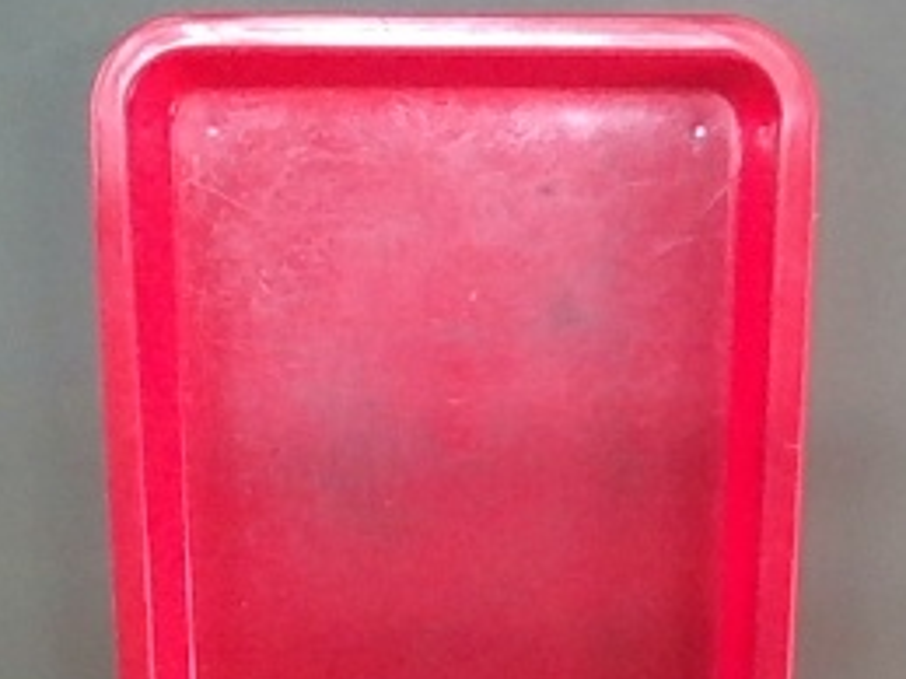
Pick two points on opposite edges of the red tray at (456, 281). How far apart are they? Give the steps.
Actual size ≈ 26.0 cm
Edge pixels: (110, 442), (799, 442)
Apparent size = 799 - 110 = 689 px
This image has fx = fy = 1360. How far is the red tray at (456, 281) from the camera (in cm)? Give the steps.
Depth = focal length × actual size / apparent size = 1360 × 26.0 / 689 = 51.3 cm
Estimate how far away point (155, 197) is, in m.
0.509
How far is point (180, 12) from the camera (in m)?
0.511
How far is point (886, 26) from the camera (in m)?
0.511
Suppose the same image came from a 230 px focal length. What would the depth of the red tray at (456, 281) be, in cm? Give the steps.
Depth = focal length × actual size / apparent size = 230 × 26.0 / 689 = 8.7 cm
